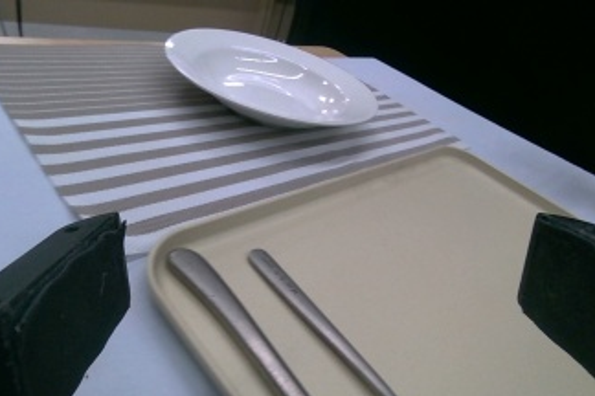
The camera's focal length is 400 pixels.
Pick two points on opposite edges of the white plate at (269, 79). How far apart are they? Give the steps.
True size ≈ 20.3 cm
Edge pixels: (167, 40), (366, 120)
Apparent size = √((366 − 167)² + (120 − 40)²) = 214 px
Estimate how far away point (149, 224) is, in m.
0.23
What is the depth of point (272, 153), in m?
0.34
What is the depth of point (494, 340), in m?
0.23
